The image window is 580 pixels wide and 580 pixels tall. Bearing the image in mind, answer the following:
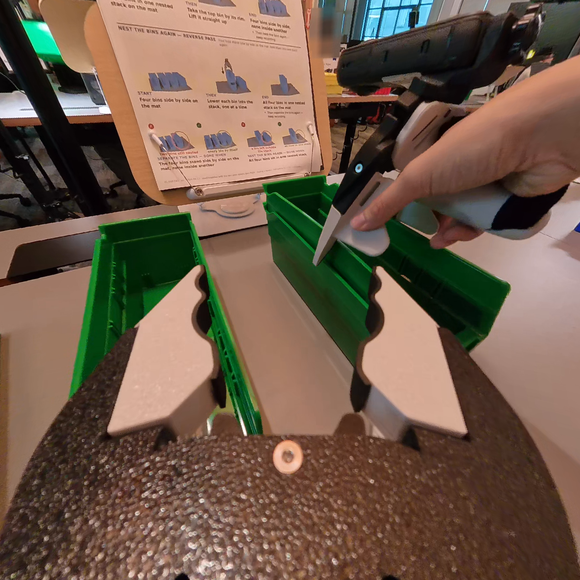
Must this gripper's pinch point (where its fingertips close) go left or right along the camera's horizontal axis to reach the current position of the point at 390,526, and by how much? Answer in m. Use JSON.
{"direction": "right", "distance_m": 0.017}

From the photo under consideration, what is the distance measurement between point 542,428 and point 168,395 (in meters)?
0.36

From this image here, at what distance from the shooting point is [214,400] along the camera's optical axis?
0.236ft

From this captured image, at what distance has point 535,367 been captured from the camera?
29.7 centimetres

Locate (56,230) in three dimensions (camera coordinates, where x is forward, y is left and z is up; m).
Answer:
(0.456, 0.437, 0.112)

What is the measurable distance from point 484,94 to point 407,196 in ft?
18.36

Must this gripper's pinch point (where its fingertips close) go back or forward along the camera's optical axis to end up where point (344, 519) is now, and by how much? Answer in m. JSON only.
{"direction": "back", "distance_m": 0.111}

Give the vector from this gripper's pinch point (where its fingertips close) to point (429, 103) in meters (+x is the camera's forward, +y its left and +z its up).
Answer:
(0.006, -0.091, 0.107)

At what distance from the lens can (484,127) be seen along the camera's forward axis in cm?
13.3

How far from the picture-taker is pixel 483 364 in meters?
0.30

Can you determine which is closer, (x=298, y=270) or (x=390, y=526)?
(x=390, y=526)

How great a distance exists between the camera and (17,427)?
0.23 m

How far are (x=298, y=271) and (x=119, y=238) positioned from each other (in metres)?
0.23

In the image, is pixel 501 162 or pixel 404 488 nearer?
pixel 404 488

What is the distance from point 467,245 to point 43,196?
195.6cm

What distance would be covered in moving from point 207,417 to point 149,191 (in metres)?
0.38

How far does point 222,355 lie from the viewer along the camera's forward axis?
0.23 metres

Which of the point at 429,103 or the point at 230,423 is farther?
the point at 429,103

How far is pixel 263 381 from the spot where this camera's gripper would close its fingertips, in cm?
16.6

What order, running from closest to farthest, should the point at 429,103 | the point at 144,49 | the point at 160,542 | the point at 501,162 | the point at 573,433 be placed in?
the point at 160,542 < the point at 501,162 < the point at 429,103 < the point at 573,433 < the point at 144,49

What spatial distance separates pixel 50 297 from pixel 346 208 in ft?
1.35

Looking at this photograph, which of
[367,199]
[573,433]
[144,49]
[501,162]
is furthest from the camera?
[144,49]

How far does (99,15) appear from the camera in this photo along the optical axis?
0.29 m

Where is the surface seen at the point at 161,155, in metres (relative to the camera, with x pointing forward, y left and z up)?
(0.342, 0.181, 0.189)

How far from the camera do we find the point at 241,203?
551 millimetres

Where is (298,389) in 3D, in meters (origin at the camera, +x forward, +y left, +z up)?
(0.264, -0.010, -0.108)

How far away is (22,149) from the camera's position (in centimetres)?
223.3
